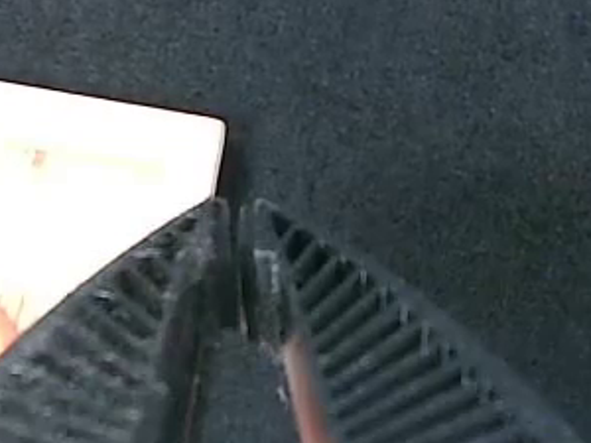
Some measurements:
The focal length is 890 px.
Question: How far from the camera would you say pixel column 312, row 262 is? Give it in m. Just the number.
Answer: 0.123

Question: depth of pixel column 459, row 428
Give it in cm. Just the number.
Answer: 9.3

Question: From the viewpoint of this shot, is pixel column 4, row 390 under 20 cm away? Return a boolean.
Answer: true

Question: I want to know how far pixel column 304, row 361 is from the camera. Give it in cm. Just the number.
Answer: 10.6

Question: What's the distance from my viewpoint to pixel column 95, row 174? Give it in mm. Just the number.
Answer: 168

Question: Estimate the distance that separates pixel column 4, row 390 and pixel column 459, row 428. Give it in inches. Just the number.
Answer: 1.9

